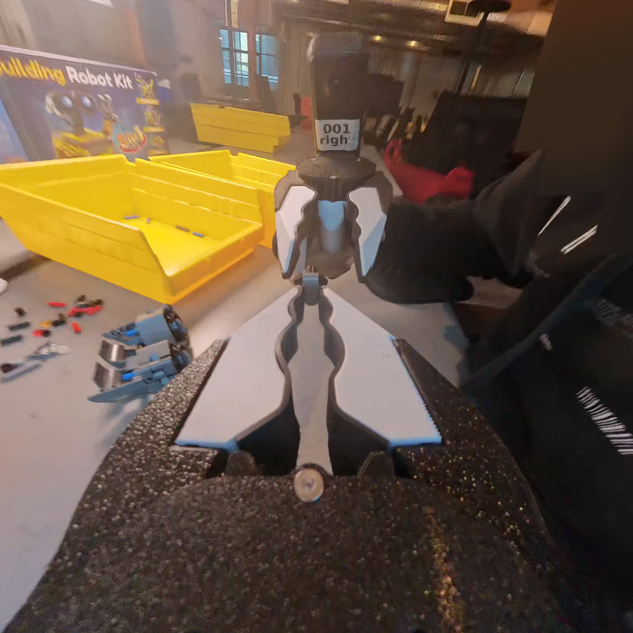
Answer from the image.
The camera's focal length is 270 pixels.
Prompt: Please tell me the depth of the point at (109, 246) as seen from the camera.
1: 43.8cm
2: 29.3cm
Response: 2

Prompt: Given 10cm, is the point at (173, 434) nearer the camera than that?
1: No
2: Yes
Response: 2

Prompt: What is the depth value of the point at (609, 433)?
1: 15.5cm
2: 8.0cm
Response: 1

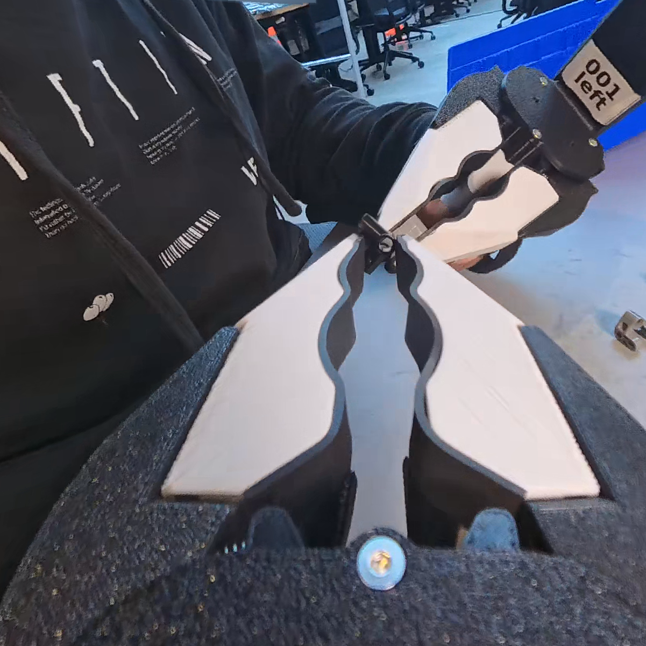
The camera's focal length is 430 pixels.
Prompt: Please tell me the depth of the point at (413, 370) as seen from the camera.
1: 53.3cm
2: 25.6cm
Response: 2

Prompt: Given 10cm, is the point at (618, 356) nearer the camera than that?
1: Yes
2: No
Response: 2

Prompt: What is the depth value of the point at (174, 246)?
1: 25.6cm
2: 12.3cm
Response: 1

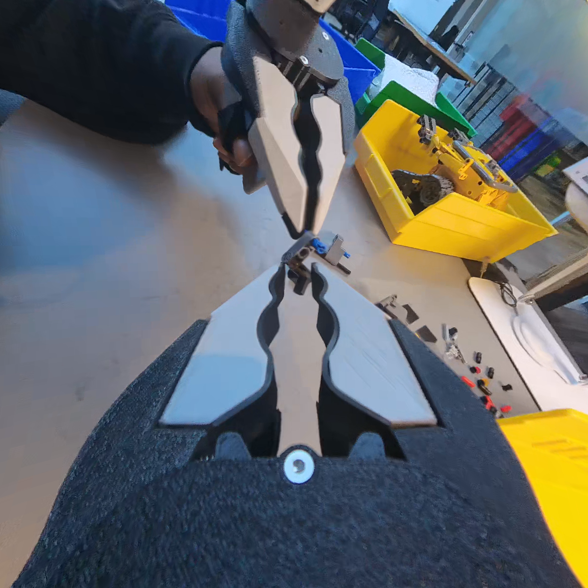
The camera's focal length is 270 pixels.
Prompt: Please tell me the depth of the point at (514, 333) as seen from the camera.
1: 22.7cm
2: 38.9cm
Response: 2

Prompt: Given 30cm, is the point at (188, 78) nearer the camera than that?
1: No
2: Yes
Response: 2

Prompt: What is the depth value of the point at (301, 18)?
1: 8.3cm
2: 3.9cm
3: 17.3cm
Response: 3

